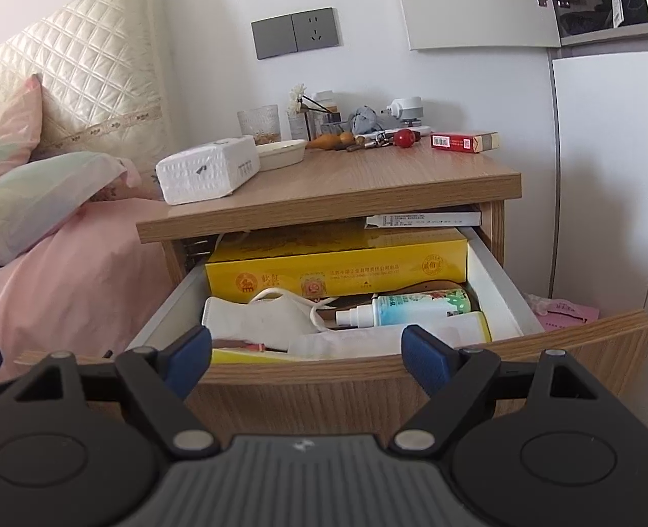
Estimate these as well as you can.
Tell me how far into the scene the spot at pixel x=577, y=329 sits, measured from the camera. 158 mm.
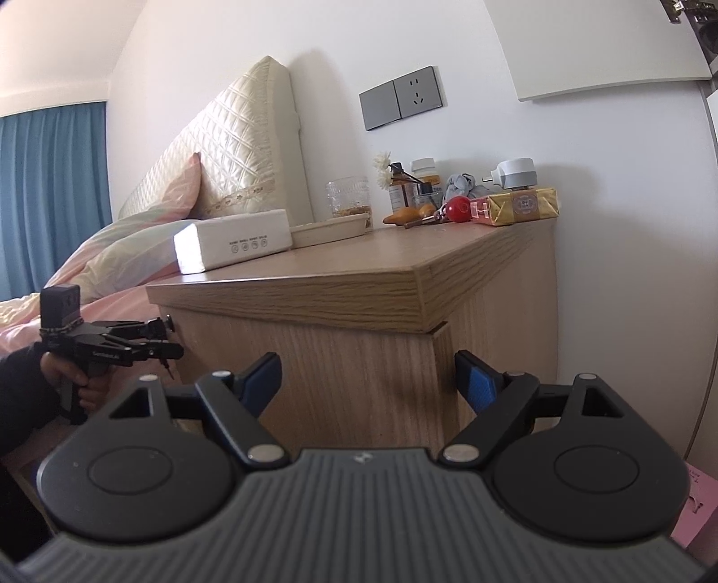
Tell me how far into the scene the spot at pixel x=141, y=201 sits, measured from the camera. 1293 mm.
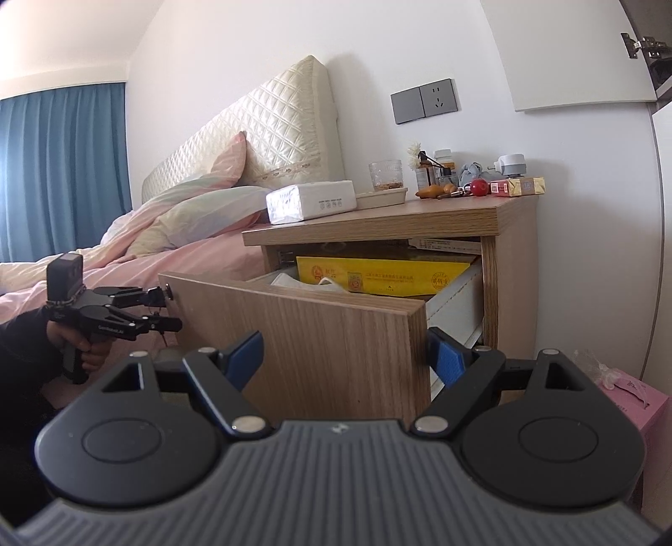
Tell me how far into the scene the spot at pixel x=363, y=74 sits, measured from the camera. 782 mm.
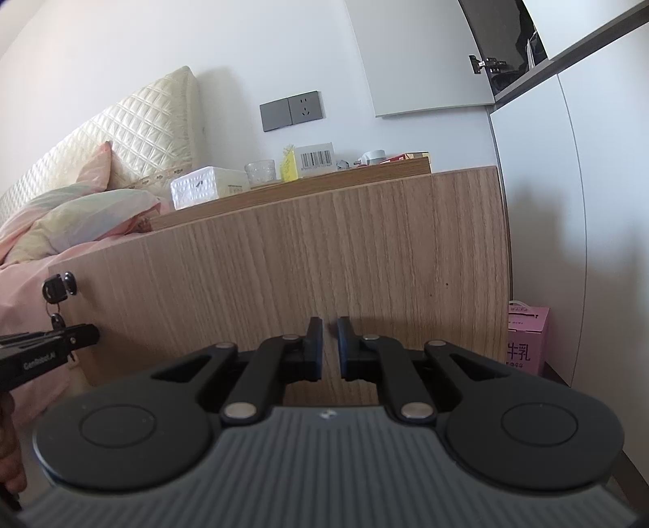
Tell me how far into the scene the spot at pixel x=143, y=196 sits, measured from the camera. 575 mm.
